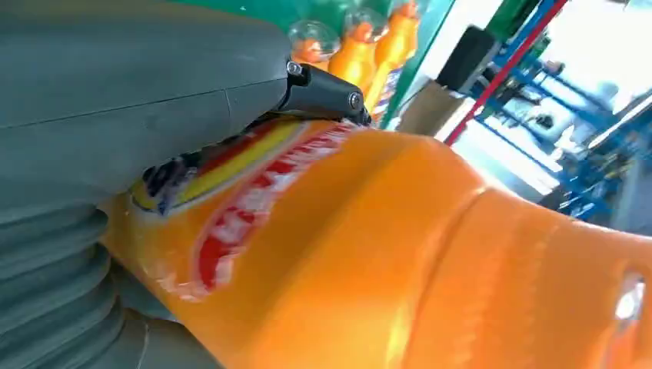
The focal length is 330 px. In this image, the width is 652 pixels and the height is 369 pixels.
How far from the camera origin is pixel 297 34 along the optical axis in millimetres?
382

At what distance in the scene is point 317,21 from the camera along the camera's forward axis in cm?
41.0

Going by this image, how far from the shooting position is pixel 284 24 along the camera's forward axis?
37.6 cm

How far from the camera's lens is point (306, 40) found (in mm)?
379

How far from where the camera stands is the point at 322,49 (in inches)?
15.08
